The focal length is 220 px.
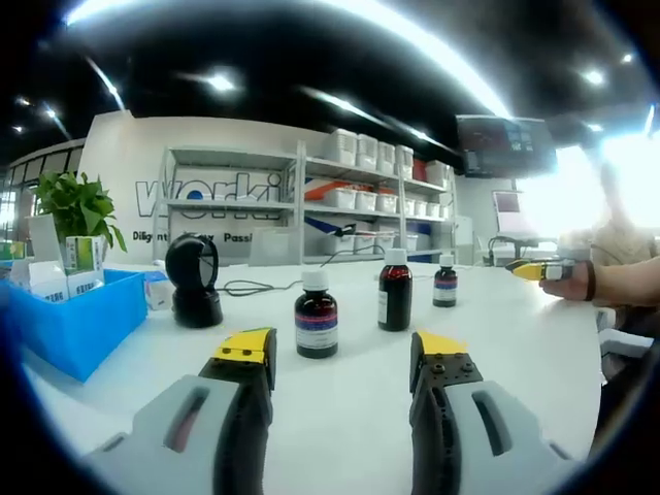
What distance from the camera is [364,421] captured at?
132mm

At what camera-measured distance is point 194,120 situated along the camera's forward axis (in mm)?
1961

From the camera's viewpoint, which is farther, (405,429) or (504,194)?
(504,194)

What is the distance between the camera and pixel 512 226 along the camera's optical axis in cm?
84.2

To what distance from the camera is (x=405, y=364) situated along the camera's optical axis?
21.3 cm

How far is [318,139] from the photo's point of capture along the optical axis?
2.724 meters

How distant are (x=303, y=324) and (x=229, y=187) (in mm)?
2442

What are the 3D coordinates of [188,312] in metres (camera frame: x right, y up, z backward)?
(-0.229, -0.096, -0.267)

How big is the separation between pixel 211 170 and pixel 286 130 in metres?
1.107

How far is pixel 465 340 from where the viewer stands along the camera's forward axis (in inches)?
9.66

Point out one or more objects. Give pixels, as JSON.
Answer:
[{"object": "shelves", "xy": [309, 200]}]

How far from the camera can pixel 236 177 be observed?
2.226m

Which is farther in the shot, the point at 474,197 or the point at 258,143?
the point at 474,197

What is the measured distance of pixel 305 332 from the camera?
0.750ft

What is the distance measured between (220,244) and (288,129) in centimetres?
171.6

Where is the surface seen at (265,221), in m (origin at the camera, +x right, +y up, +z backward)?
(-0.836, 0.329, -2.414)

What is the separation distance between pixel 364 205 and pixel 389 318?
89.37 inches

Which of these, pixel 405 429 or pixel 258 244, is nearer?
pixel 405 429
